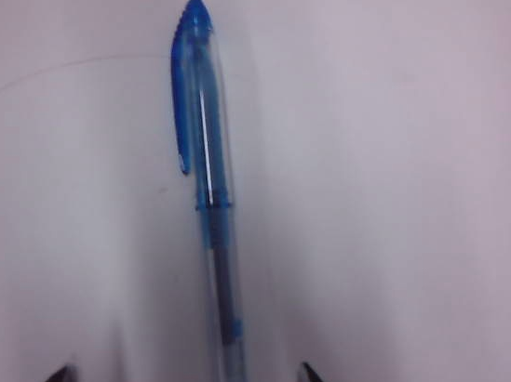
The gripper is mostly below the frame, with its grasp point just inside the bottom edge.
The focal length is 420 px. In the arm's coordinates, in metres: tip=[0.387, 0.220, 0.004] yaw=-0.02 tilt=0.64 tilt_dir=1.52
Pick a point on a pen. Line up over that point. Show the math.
Pen: pixel (218, 265)
Where the gripper would land: (190, 327)
Gap right in the picture ≈ 0.009 m
Gap up in the picture ≈ 0.022 m
Picture right, in the arm's axes = (cos(yaw), sin(yaw)) = (cos(-0.02), sin(-0.02)) = (1.000, -0.020)
Picture up, in the arm's axes = (-sin(yaw), cos(yaw)) = (0.020, 1.000)
Move = gap right × picture right + gap up × picture up = 0.009 × (1.000, -0.020) + 0.022 × (0.020, 1.000) = (0.009, 0.022) m
Goal = tip + move = (0.387, 0.220) + (0.009, 0.022) = (0.396, 0.242) m
Length of the move = √(0.009² + 0.022²) = 0.024 m
Lined up already (within 0.02 m)? 0.024 ≥ 0.02, so no
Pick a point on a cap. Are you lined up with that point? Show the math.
Cap: pixel (199, 107)
Where the gripper would land: (190, 327)
Gap right in the picture ≈ 0.002 m
Gap up in the picture ≈ 0.074 m
Picture right, in the arm's axes = (cos(yaw), sin(yaw)) = (cos(-0.02), sin(-0.02)) = (1.000, -0.020)
Picture up, in the arm's axes = (-sin(yaw), cos(yaw)) = (0.020, 1.000)
Move = gap right × picture right + gap up × picture up = 0.002 × (1.000, -0.020) + 0.074 × (0.020, 1.000) = (0.003, 0.074) m
Goal = tip + move = (0.387, 0.220) + (0.003, 0.074) = (0.390, 0.294) m
Length of the move = √(0.003² + 0.074²) = 0.074 m
Lined up (within 0.02 m)? 0.074 ≥ 0.02, so no
